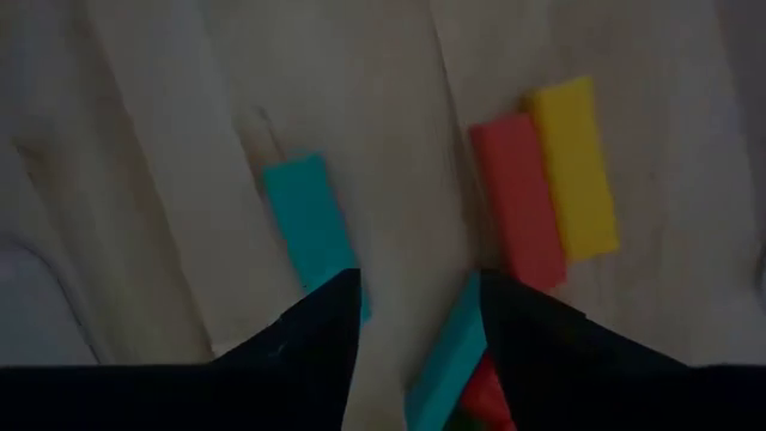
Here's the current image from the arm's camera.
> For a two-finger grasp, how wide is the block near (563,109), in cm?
2.4 cm wide.
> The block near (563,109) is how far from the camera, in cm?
Around 15.7 cm.
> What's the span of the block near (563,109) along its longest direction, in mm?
About 73 mm, I think.
